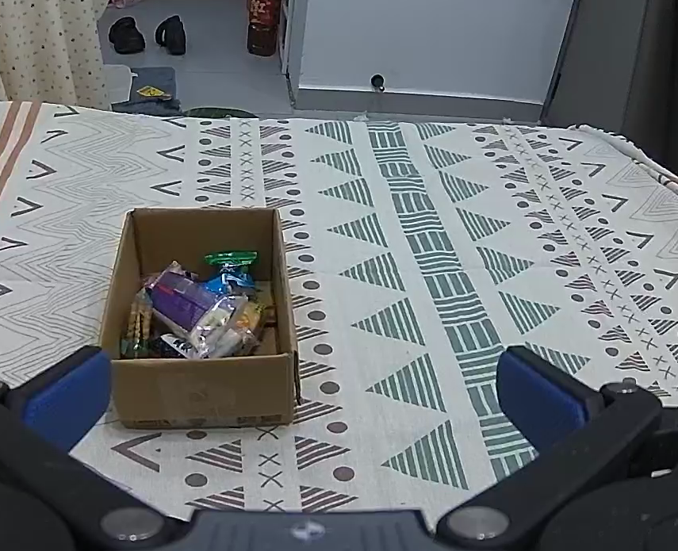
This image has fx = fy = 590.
<question>How far is the surface at (x=494, y=167) from where the picture was taken?</question>
<answer>About 88.6 centimeters.</answer>
<question>How far is the surface at (x=272, y=3) from where the picture was taken?</question>
<answer>About 203.2 centimeters.</answer>
<question>How far is the surface at (x=17, y=183) from where the picture was taken?</question>
<answer>About 73.0 centimeters.</answer>
<question>How far is the surface at (x=645, y=434) from where the picture was taken?</question>
<answer>About 8.5 centimeters.</answer>
<question>How far is the surface at (x=204, y=410) from where the picture was taken?</question>
<answer>About 46.7 centimeters.</answer>
<question>How far is the surface at (x=671, y=97) from where the picture was taken?</question>
<answer>About 95.2 centimeters.</answer>
<question>What depth would a depth sensor at the camera report for the surface at (x=143, y=37)?</question>
<answer>About 209.1 centimeters.</answer>
